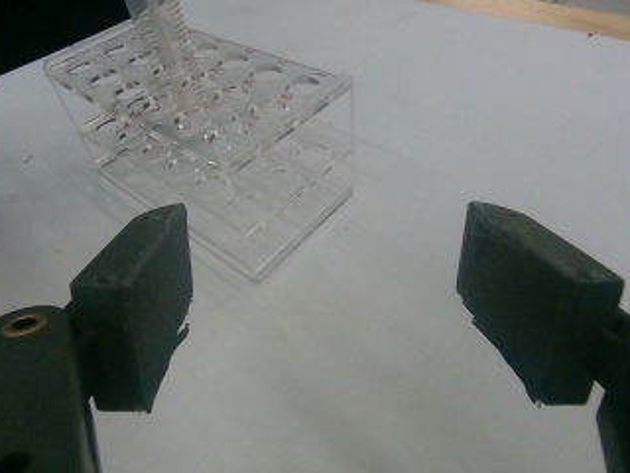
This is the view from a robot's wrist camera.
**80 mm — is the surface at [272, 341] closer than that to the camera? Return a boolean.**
False

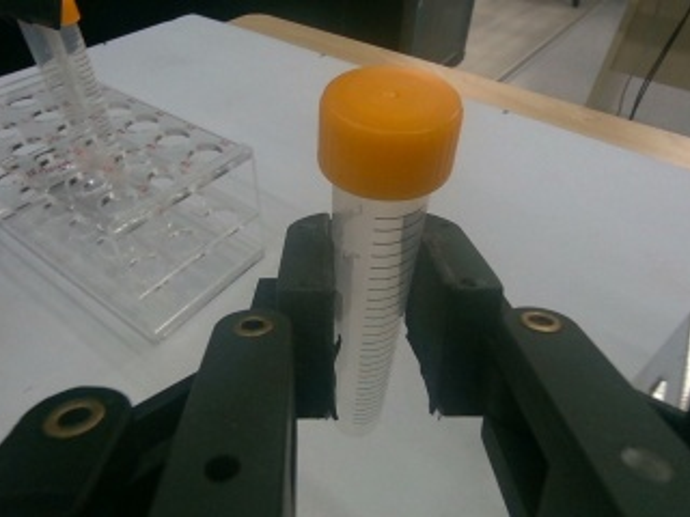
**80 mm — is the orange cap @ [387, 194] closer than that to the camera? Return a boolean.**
True

